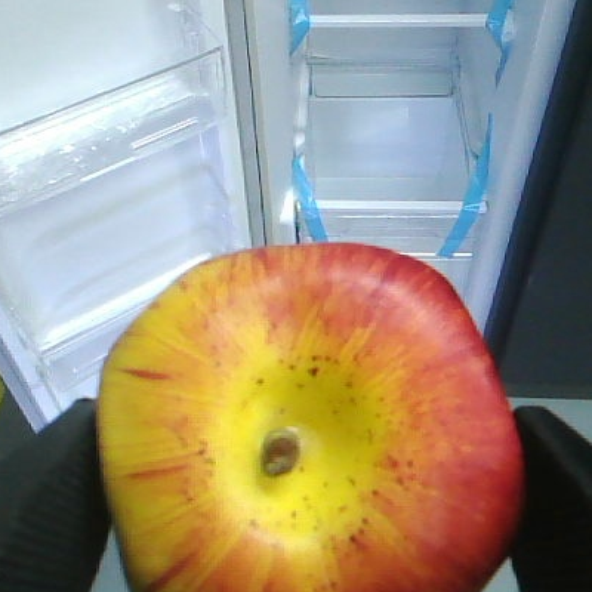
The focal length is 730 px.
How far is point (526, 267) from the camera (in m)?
1.06
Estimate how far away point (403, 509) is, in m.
0.10
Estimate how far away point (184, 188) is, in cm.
86.5
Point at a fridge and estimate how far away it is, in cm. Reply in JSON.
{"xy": [91, 117], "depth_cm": 65.7}
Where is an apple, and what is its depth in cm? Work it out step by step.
Position in the image: (311, 444)
Edges: (101, 461), (516, 437)
Apparent span = sqrt((516 - 101)**2 + (461 - 437)**2) = 416 px
Physical span ~ 5.9 cm
Depth = focal length * physical span / apparent span = 730 * 5.9 / 416 = 10.4 cm
